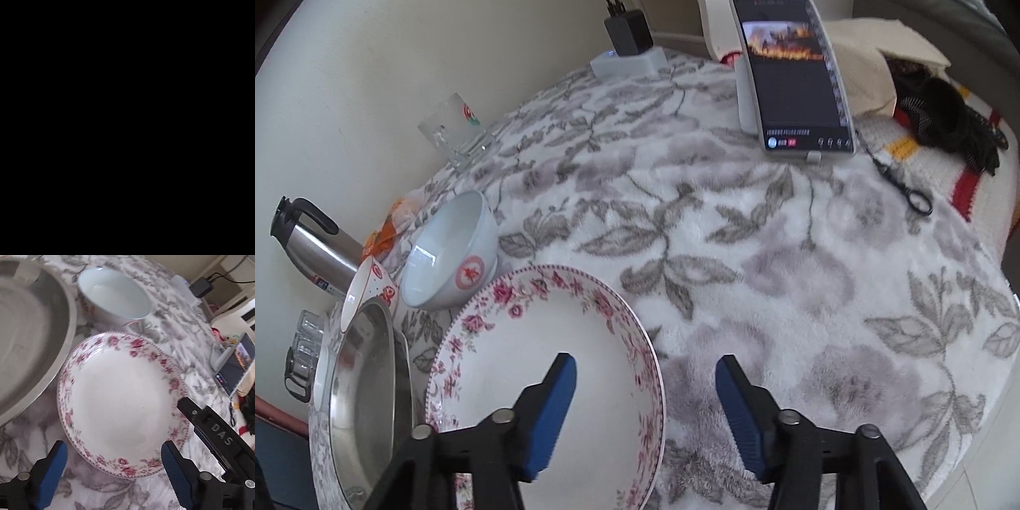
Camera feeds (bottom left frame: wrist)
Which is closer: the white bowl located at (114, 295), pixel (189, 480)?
pixel (189, 480)
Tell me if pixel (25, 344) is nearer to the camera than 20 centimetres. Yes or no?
yes
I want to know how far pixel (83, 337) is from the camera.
approximately 21.4 centimetres
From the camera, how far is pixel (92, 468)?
approximately 16.0 centimetres
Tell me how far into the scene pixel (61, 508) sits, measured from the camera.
approximately 12.5 centimetres
